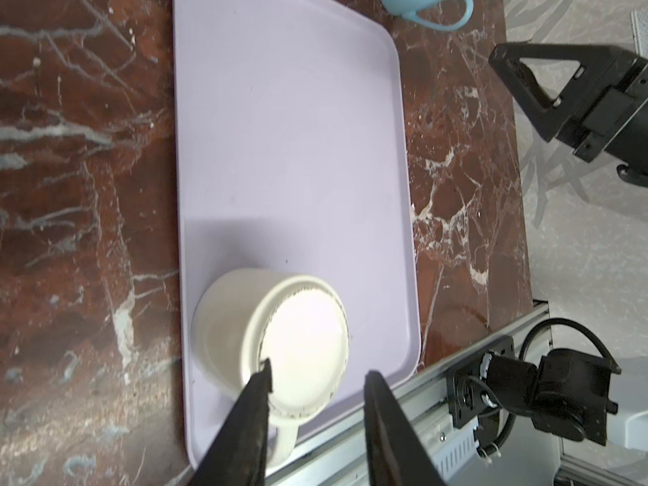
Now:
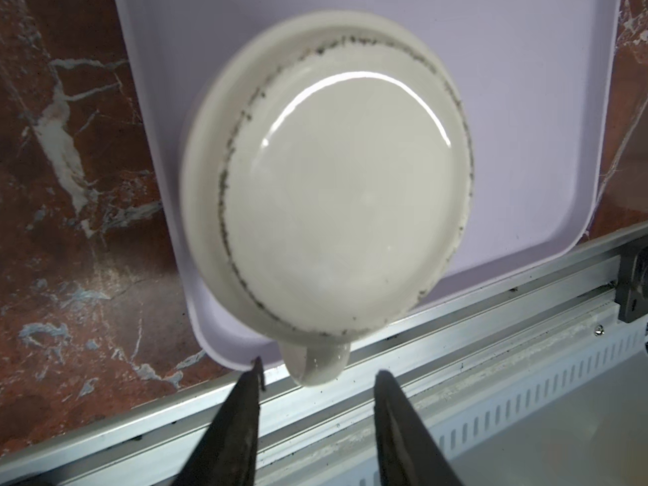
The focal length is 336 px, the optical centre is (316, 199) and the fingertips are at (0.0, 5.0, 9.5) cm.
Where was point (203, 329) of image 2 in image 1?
[192, 446]
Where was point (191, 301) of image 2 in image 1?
[188, 426]
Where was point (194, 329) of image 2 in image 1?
[188, 448]
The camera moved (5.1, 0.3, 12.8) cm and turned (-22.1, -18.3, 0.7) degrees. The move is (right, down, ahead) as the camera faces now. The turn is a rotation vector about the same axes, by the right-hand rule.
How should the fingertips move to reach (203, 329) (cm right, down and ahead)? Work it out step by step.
Same point in image 1: (192, 446)
Lens distortion: small
Corrected for the turn = (192, 446) rotated by (22.1, 18.3, -0.7) degrees = (318, 277)
Shift in x = 318 - 203 = 115 px
Pixels from centre = 318 - 316 = 2 px
Depth = (focal length * move right - pixels from centre * move ahead) / shift = (336 * 5.1 - 2 * 12.8) / 115 = (1713.6 - 25.6) / 115 = 1688 / 115 = 14.7 cm
Right of the camera ≈ -4.9 cm
Down from the camera ≈ 5.3 cm
From the fingertips = (right, down, depth) - fingertips = (-4.9, 5.3, 14.7) - (0.0, 5.0, 9.5) = (-4.9, 0.3, 5.2) cm
If I closed now, would that point be between the fingertips? no
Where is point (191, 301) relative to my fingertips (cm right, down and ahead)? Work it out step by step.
Same point in image 1: (188, 426)
Lens distortion: small
Corrected for the turn = (188, 426) rotated by (22.1, 18.3, -0.7) degrees = (313, 263)
Shift in x = 313 - 191 = 122 px
Pixels from centre = 313 - 316 = -3 px
Depth = (focal length * move right - pixels from centre * move ahead) / shift = (336 * 5.1 - (-3) * 12.8) / 122 = (1713.6 - (-38.4)) / 122 = 1752 / 122 = 14.4 cm
Right of the camera ≈ -5.3 cm
Down from the camera ≈ 4.1 cm
From the fingertips = (right, down, depth) - fingertips = (-5.3, 4.1, 14.4) - (0.0, 5.0, 9.5) = (-5.3, -0.9, 4.9) cm
If I closed now, would that point be between the fingertips? no
